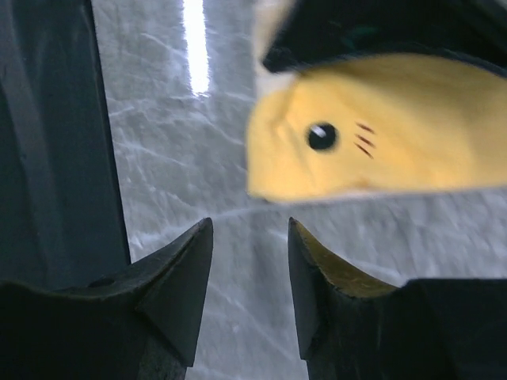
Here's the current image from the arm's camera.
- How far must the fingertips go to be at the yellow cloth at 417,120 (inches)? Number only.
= 4.8
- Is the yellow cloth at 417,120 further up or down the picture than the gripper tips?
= up
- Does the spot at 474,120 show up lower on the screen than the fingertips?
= no
